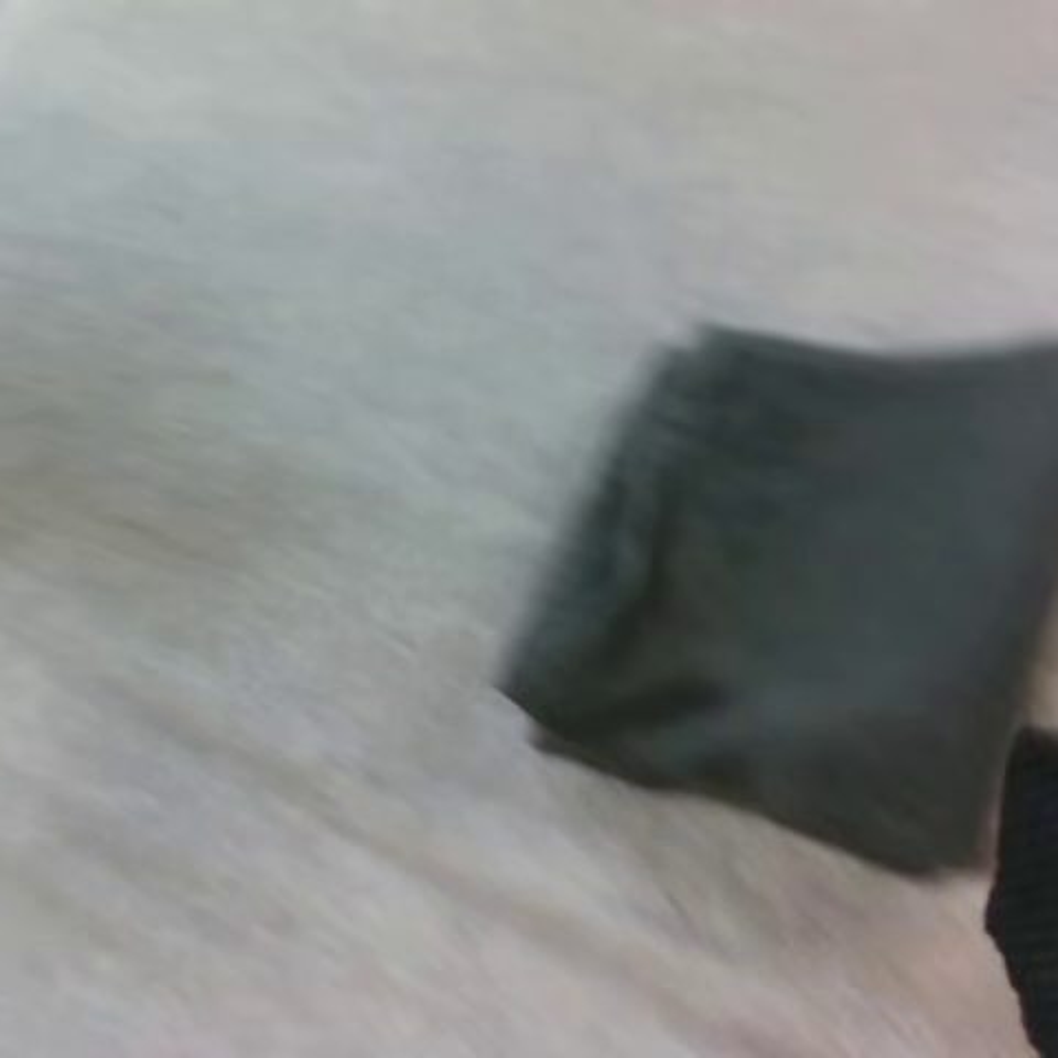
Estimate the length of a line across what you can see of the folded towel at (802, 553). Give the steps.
Real size ≈ 15.8 cm
Endpoints: (732, 802), (861, 351)
Size in the image = sqrt((861 - 732)^2 + (802 - 351)^2) = 469 px
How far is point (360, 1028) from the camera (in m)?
0.435
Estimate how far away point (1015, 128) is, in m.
0.473
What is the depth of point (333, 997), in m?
0.443
